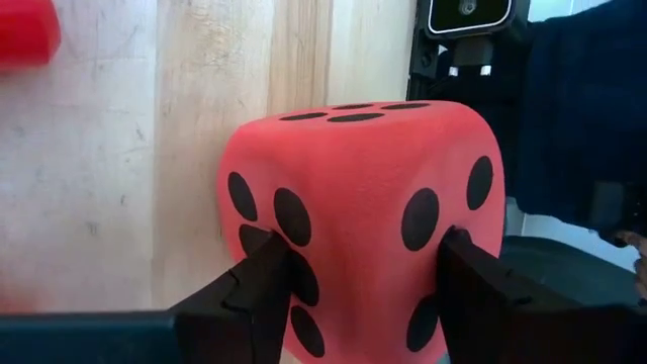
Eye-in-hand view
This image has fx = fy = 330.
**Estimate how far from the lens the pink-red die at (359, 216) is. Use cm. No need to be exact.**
7 cm

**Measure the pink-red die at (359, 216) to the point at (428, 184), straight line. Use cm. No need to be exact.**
2 cm

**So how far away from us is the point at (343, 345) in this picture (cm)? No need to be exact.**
8 cm

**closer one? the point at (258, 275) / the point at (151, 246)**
the point at (258, 275)

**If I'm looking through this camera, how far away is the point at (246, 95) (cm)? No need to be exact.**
12 cm

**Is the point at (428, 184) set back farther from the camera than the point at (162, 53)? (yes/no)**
no

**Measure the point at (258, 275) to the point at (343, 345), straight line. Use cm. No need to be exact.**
3 cm

